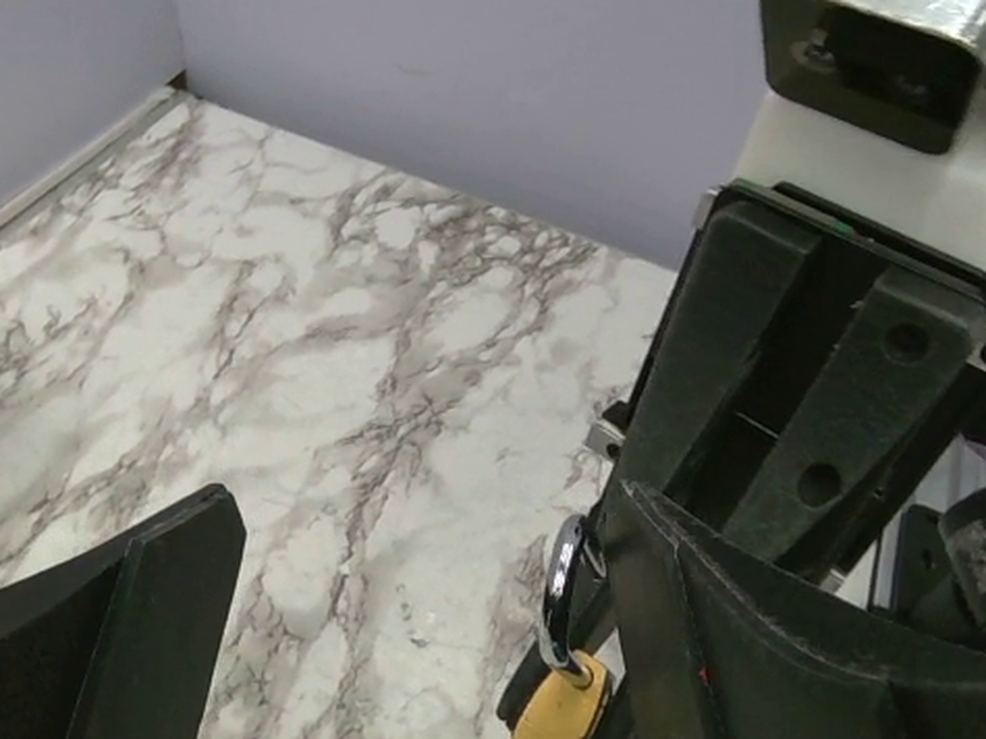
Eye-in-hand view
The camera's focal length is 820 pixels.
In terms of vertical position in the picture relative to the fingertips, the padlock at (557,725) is further down.
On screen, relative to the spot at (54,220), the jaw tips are lower.
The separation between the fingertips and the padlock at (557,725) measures 5.4 cm.
